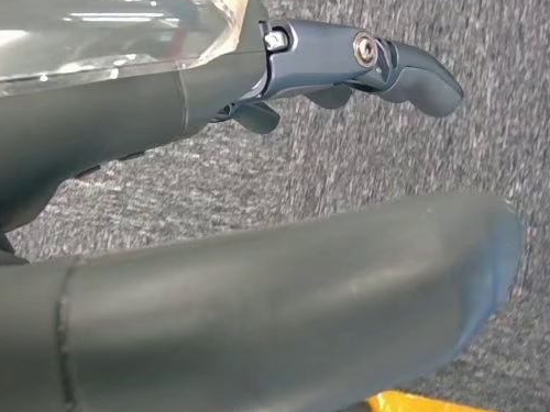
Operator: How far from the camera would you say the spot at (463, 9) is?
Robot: 60 cm
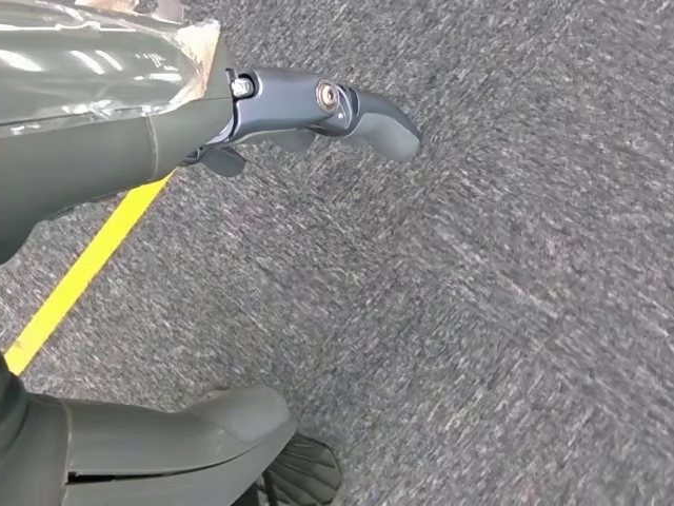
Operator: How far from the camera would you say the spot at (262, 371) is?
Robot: 57 cm
